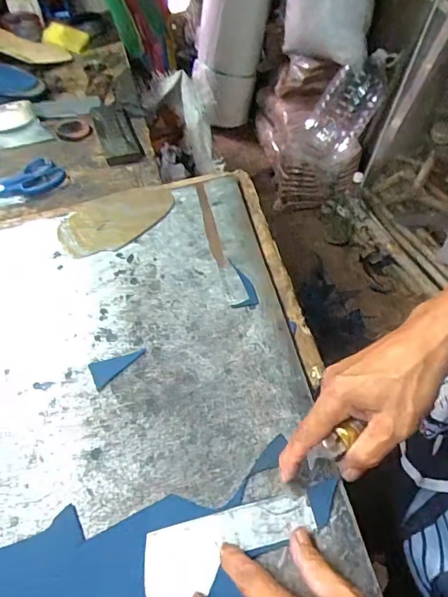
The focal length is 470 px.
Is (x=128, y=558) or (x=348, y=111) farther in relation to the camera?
(x=348, y=111)

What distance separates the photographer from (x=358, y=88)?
5.481 ft

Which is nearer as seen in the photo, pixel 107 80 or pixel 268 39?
pixel 107 80

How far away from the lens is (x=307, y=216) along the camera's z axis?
1838mm

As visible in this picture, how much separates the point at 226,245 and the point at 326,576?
33.7 cm

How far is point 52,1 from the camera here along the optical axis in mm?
1027

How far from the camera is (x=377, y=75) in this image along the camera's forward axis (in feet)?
5.436

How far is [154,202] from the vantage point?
58.9cm

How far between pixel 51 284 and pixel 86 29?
718 millimetres

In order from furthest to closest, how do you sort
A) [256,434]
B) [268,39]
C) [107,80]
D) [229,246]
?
1. [268,39]
2. [107,80]
3. [229,246]
4. [256,434]

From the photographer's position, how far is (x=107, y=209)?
0.588 metres

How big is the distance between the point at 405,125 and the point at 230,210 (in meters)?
1.476

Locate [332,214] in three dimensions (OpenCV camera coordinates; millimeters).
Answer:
(422, -326, 1813)

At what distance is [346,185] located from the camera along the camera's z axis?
177.1 cm

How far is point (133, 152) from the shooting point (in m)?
0.696

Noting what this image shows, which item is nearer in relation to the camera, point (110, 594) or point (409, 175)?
point (110, 594)

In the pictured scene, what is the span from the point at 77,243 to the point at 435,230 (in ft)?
4.760

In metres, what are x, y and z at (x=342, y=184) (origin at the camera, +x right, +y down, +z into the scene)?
(0.449, -0.430, 1.769)

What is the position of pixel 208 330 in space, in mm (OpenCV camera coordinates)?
(-16, 32, 478)

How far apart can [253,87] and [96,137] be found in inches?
64.89

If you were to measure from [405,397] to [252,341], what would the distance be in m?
0.171

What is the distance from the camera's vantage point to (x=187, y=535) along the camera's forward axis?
1.193 ft

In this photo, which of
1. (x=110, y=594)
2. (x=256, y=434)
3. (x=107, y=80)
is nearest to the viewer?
(x=110, y=594)
